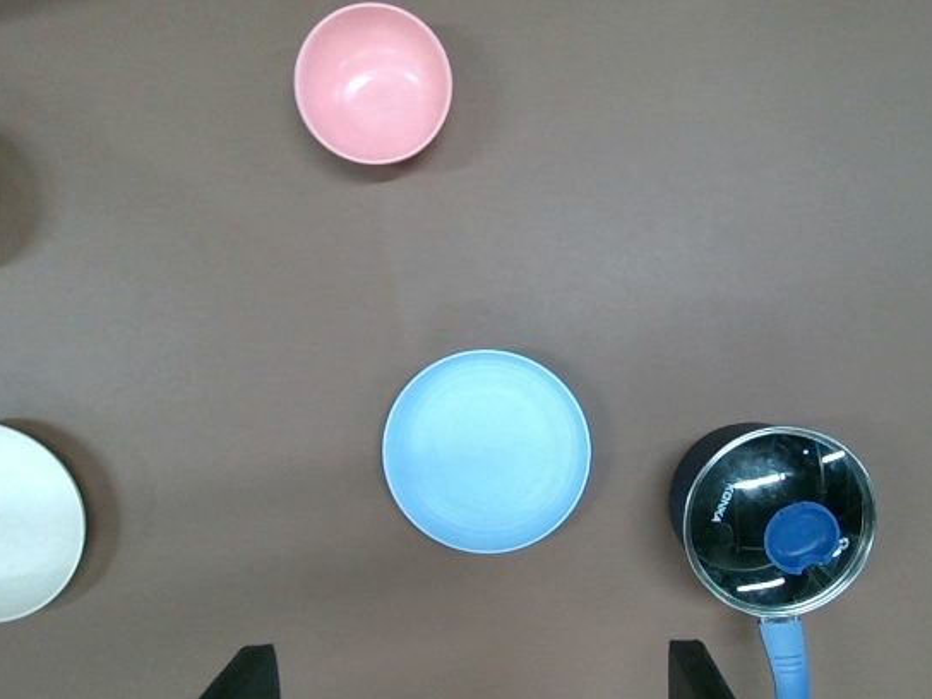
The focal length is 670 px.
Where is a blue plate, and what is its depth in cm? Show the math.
Position in the image: (487, 451)
Edge pixels: (382, 452), (591, 452)
Size in pixels = 591 - 382 = 209 px
True size: about 20.4 cm
Depth = focal length * true size / size in pixels = 670 * 20.4 / 209 = 65.4 cm
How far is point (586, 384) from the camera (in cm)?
65.8
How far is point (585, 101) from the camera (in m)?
0.626
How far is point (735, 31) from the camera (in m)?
0.617
